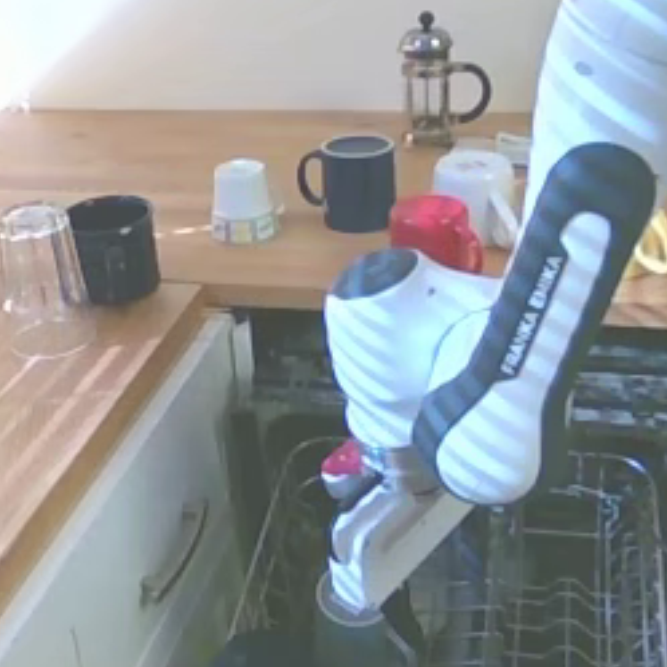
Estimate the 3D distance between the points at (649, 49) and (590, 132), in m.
0.054
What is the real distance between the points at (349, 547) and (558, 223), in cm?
32.1
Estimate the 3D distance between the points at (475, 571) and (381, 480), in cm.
18.8
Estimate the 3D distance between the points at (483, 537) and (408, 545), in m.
0.118
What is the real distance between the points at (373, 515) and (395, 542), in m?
0.036
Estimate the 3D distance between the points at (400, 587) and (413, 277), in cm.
26.9
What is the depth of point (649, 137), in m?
0.596
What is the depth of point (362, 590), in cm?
80.4
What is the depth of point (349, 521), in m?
0.800
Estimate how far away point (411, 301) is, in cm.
74.5
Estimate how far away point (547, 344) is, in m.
0.632
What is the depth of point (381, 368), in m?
0.758
